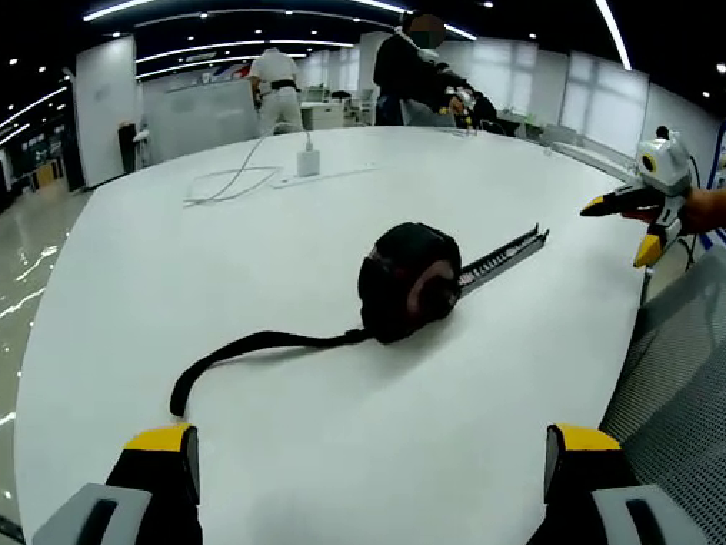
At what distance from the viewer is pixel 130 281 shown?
0.292 m

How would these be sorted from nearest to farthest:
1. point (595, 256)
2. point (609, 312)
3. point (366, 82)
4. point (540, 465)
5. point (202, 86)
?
point (540, 465)
point (609, 312)
point (595, 256)
point (202, 86)
point (366, 82)

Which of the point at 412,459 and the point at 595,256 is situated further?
the point at 595,256

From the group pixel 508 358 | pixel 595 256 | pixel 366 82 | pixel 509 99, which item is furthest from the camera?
pixel 366 82

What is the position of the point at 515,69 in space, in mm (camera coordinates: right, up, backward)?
(2820, 3986, -4298)

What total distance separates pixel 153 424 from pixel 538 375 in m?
0.305

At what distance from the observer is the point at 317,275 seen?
0.312 meters

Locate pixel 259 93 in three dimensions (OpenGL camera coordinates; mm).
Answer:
(-1032, 1751, -2461)

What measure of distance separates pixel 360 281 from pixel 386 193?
1.094 ft

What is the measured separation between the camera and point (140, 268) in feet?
1.030

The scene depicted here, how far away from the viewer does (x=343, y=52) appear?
549.0cm

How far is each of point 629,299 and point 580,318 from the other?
0.133 metres

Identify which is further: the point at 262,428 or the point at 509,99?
the point at 509,99

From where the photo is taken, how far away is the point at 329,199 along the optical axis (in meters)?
0.486

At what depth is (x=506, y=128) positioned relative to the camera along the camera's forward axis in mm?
1809

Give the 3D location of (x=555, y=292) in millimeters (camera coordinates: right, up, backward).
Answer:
(226, -21, -304)

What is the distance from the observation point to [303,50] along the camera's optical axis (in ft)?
18.126

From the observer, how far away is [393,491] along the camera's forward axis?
0.143 metres

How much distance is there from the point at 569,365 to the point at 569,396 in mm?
36

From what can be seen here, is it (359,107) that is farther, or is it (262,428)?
(359,107)

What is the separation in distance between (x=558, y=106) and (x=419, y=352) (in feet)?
19.635

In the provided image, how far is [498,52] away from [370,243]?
21.217ft

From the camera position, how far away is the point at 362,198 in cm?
49.8
